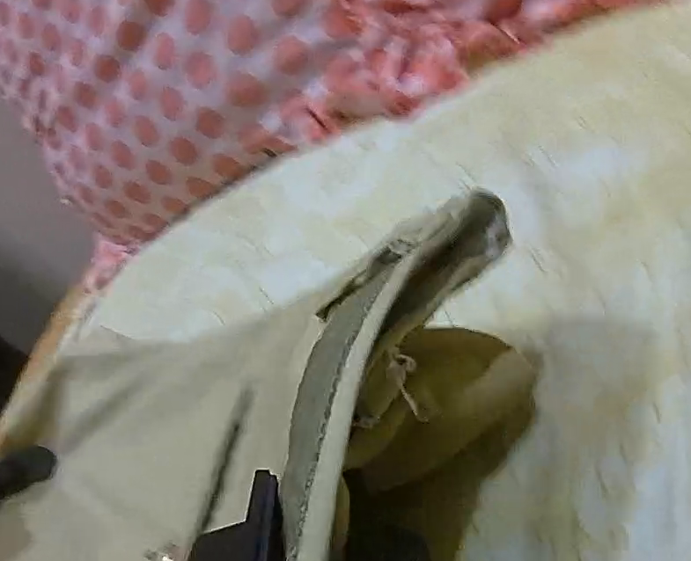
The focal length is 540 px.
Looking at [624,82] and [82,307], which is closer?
[624,82]

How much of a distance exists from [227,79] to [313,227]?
0.186 metres

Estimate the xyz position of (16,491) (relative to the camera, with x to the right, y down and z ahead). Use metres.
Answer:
(-0.187, 0.116, 0.249)

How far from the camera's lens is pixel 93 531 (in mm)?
191

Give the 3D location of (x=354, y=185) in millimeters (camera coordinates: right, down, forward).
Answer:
(5, -48, 266)

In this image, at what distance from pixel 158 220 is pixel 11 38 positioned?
266mm

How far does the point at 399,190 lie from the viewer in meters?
0.233

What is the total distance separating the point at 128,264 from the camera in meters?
0.535

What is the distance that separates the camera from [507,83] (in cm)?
23.5

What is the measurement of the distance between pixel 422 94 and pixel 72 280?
0.834 m

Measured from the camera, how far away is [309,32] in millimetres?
352

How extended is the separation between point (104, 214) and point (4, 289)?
0.646 m

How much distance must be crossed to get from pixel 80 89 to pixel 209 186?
0.166 metres

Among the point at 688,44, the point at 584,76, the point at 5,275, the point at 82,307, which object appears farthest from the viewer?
the point at 5,275

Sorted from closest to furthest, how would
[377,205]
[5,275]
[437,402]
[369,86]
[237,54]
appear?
[437,402]
[377,205]
[369,86]
[237,54]
[5,275]

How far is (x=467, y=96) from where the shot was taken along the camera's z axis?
0.254 meters

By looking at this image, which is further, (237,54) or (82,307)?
(82,307)

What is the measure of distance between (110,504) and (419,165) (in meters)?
0.198

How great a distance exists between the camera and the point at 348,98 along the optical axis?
1.049ft

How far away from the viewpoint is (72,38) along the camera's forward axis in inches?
16.54

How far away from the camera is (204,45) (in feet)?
1.236

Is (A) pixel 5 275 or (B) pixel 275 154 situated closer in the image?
(B) pixel 275 154

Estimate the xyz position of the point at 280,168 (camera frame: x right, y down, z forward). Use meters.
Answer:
(-0.045, -0.080, 0.377)
